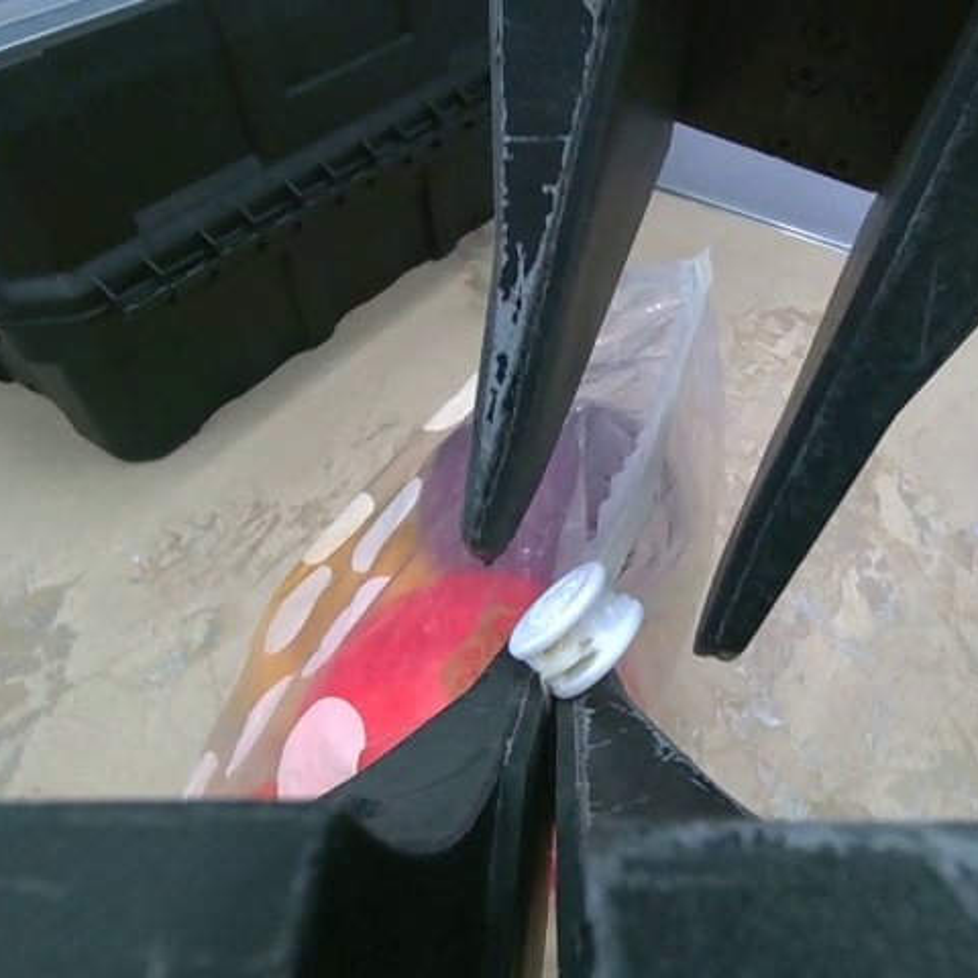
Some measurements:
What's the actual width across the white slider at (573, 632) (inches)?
Something like 0.6 inches.
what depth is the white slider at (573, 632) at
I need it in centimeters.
Its depth is about 11.3 centimeters.
